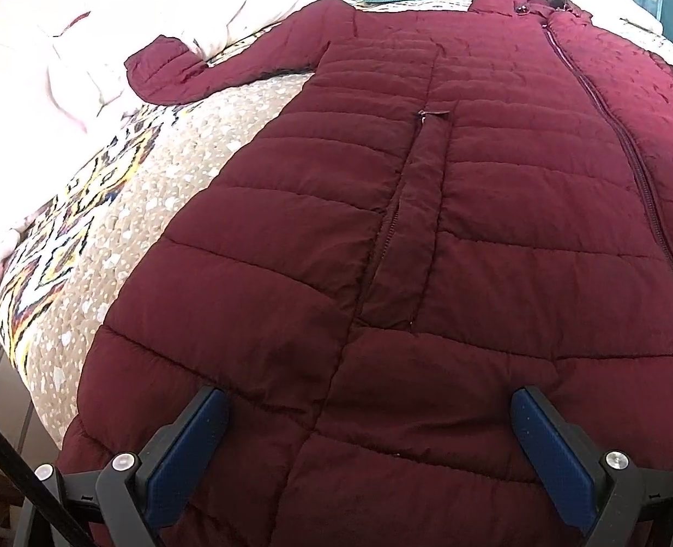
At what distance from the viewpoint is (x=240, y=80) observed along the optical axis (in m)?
0.356

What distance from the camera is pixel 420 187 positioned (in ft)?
0.509

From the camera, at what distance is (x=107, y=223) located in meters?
0.257

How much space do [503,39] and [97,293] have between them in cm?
46.9

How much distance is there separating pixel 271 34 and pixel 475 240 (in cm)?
41.2

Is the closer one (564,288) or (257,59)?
(564,288)

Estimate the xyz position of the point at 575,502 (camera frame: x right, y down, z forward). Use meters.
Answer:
(0.057, 0.056, 0.052)

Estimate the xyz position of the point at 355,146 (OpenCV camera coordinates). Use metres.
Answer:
(0.010, -0.072, 0.182)

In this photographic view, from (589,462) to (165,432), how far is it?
4.57 inches

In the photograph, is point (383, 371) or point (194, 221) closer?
point (383, 371)

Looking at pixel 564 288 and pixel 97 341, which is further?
pixel 97 341

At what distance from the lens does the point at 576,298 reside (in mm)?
107

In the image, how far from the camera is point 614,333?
94mm

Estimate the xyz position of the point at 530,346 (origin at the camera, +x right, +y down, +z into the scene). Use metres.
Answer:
(0.069, 0.026, 0.103)

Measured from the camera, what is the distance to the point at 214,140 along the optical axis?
0.284 meters

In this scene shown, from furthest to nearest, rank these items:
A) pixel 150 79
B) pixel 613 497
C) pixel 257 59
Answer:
pixel 150 79, pixel 257 59, pixel 613 497

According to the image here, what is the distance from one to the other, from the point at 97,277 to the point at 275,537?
0.224m

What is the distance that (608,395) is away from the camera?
83mm

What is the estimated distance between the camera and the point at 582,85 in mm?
199

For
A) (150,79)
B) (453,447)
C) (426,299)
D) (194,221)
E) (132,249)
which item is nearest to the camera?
(453,447)

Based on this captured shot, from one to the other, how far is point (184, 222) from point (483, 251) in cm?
14.4

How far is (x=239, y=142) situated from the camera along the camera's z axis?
0.267m

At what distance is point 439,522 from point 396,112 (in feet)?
0.728
